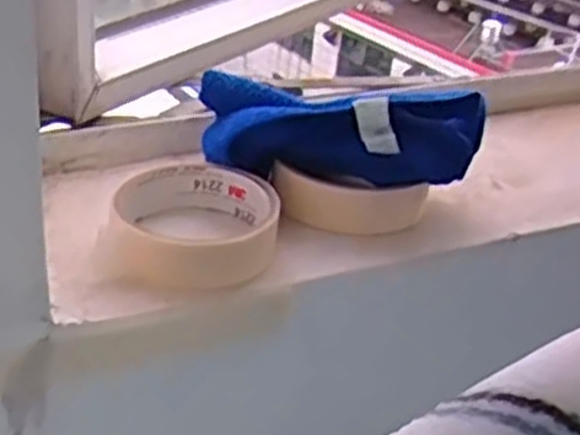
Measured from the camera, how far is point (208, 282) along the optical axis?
420 mm

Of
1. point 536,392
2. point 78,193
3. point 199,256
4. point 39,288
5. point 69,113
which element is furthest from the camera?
point 69,113

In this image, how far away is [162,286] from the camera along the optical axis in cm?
42.4

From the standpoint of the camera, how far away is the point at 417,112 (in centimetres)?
45.2

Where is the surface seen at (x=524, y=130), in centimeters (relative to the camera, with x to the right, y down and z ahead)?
(15.5, -5.6, 63.7)

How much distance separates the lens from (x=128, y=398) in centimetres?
41.4

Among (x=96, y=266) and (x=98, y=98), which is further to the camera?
(x=98, y=98)

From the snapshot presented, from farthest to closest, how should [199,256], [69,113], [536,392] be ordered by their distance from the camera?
[69,113], [199,256], [536,392]

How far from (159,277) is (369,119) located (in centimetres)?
13.2

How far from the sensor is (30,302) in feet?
1.206

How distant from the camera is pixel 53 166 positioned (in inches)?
19.89

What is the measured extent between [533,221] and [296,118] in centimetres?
14.7

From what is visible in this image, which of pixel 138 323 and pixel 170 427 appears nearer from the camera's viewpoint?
pixel 138 323

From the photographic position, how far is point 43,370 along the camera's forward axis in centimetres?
37.9

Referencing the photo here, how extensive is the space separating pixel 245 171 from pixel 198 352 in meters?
0.104

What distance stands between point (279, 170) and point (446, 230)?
95mm

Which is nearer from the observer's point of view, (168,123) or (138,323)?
(138,323)

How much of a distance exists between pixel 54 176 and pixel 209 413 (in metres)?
0.166

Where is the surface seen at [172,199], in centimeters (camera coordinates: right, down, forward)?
(-6.4, -1.0, 48.5)

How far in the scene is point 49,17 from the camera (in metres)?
0.519

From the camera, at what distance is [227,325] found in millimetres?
434

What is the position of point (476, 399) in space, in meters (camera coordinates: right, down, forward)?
(0.057, 0.057, 0.282)

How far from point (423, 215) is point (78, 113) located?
214mm
